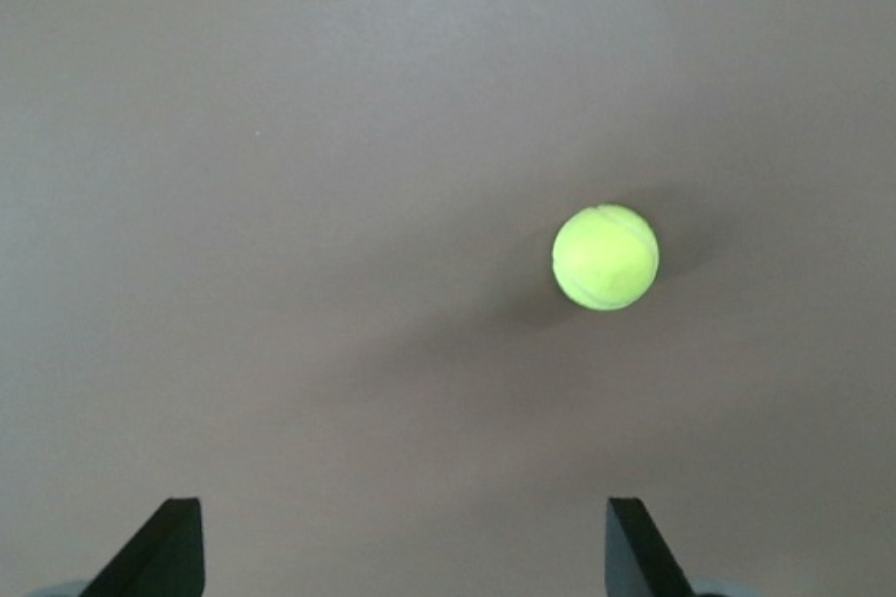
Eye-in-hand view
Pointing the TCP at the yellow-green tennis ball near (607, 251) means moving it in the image up.
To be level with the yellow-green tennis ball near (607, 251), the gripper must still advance 9.8 in.
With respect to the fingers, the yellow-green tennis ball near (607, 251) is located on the right.
